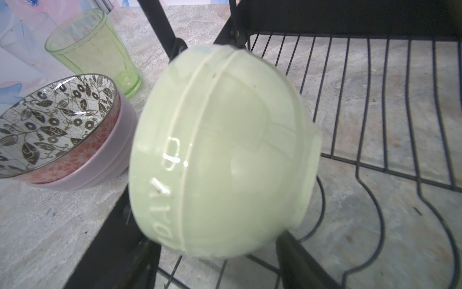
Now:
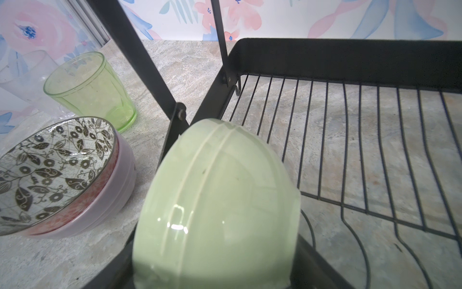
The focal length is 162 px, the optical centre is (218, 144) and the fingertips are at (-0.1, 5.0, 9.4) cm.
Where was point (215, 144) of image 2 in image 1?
[217, 64]
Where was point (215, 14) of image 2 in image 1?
out of view
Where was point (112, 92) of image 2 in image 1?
[114, 53]
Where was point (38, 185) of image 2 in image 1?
[44, 142]
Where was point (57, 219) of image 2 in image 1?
[59, 167]
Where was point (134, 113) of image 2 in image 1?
[138, 80]
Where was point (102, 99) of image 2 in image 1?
[104, 59]
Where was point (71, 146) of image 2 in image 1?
[75, 106]
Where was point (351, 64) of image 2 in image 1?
[379, 12]
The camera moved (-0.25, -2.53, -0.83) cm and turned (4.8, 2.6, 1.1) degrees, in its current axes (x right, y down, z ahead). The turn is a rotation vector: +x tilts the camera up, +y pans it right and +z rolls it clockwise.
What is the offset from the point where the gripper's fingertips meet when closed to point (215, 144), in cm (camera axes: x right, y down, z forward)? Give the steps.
Match in image 1: (217, 64)
Lens distortion: small
Corrected for the turn = (217, 64) rotated by (-4.8, -2.6, -1.1) degrees = (208, 80)
Disparity in y = 80 - 144 = -64 px
Pixels from centre = 80 - 144 = -64 px
Depth = (focal length * move down - pixels from centre * move ahead) / disparity = (162 * (-2.53) - (-64) * (-0.83)) / (-64) = (-409.86 - 53.12) / (-64) = -462.98 / (-64) = 7.2 cm
Right of the camera = (x - centre x) * depth / focal length = (215 - 218) * 7.2 / 162 = -0.1 cm
Down from the camera = (y - centre y) * depth / focal length = (144 - 144) * 7.2 / 162 = 0.0 cm
Offset = (right, down, depth) - fingertips = (-0.1, 0.0, 7.2) - (-0.1, 5.0, 9.4) = (0.0, -5.0, -2.2) cm
If I closed now, would that point be between the fingertips? no
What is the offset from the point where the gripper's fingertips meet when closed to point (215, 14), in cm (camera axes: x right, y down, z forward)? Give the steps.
Match in image 1: out of view, so can't triangulate
Depth by eye ~ 13.9 cm
Right of the camera ~ -0.2 cm
Down from the camera ~ -10.5 cm
Offset = (right, down, depth) - fingertips = (-0.2, -10.5, 13.9) - (-0.1, 5.0, 9.4) = (-0.1, -15.5, 4.5) cm
If I closed now, would that point be between the fingertips? no
